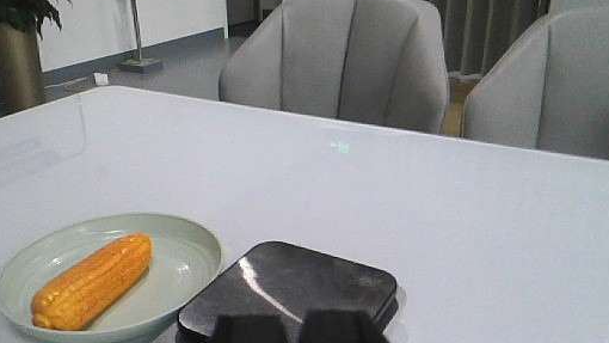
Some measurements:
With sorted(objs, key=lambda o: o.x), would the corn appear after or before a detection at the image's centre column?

before

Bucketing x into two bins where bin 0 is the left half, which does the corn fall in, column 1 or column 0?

column 0

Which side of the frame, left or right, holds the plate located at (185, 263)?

left

